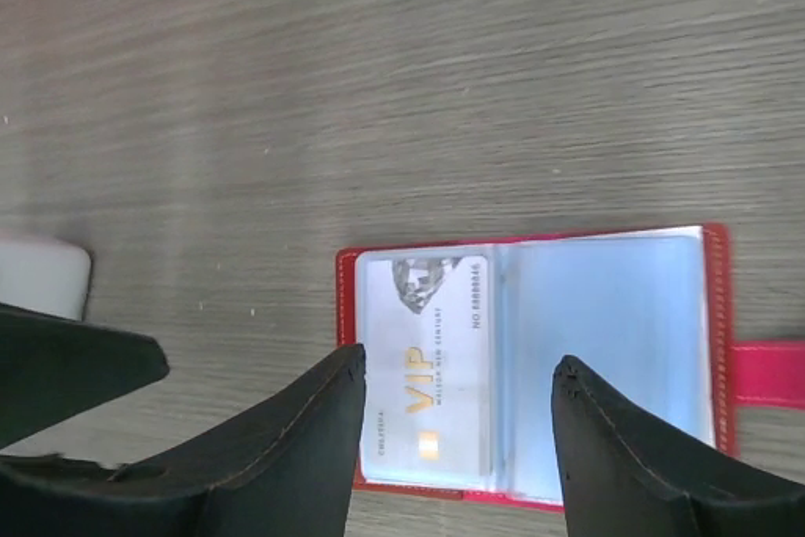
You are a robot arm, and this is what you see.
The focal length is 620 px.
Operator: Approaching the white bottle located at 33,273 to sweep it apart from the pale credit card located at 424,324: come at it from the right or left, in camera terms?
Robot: Right.
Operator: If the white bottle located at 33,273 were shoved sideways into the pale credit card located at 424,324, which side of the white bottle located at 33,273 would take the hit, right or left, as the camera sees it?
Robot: Right.
